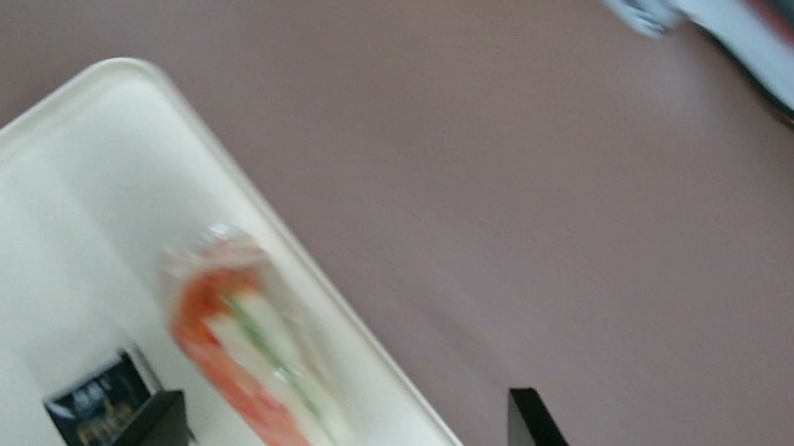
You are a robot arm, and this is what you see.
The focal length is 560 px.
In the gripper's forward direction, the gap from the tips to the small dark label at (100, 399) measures 15.0 cm.
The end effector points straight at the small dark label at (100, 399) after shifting 15.5 cm left and 7.8 cm down.
